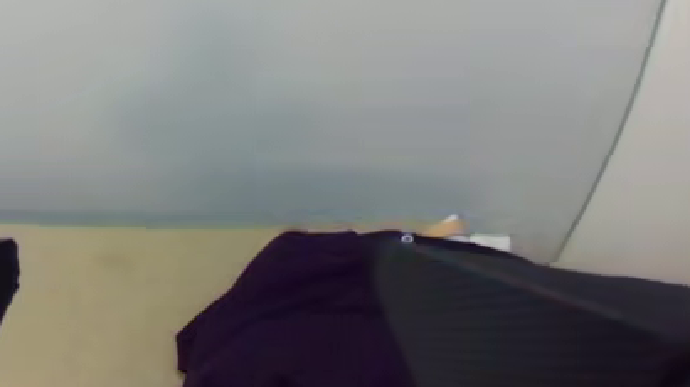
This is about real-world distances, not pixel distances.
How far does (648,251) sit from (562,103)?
10.96 inches

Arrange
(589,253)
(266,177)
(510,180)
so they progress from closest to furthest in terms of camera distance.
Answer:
(266,177) → (510,180) → (589,253)

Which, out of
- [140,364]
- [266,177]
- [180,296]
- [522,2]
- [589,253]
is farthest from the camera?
[589,253]

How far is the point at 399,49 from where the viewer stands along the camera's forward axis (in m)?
0.528

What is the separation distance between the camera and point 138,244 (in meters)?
0.495

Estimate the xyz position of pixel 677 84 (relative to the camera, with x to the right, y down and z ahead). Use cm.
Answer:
(42.9, -11.4, 63.5)

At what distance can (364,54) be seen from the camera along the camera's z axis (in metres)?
0.521

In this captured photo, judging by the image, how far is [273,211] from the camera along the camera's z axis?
2.023ft

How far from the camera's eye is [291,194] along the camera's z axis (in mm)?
608

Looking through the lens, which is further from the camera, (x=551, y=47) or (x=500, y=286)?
(x=551, y=47)

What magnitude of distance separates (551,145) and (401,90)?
0.768 ft

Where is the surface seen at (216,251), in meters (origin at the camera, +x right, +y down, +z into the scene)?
(-0.113, 0.053, 0.506)

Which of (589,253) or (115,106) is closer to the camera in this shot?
(115,106)

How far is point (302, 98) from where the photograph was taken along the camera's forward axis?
534 mm

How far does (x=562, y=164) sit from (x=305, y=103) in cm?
36.2

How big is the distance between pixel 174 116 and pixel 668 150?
0.609 m

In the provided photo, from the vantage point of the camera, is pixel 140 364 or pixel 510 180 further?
pixel 510 180

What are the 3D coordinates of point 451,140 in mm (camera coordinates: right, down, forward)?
(117, -54, 621)

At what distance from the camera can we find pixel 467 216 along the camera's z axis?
0.713 meters

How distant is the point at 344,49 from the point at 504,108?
207 millimetres

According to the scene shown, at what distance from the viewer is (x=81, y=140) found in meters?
0.498

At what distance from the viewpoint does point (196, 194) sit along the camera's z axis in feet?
1.886

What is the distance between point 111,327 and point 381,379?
0.832 feet
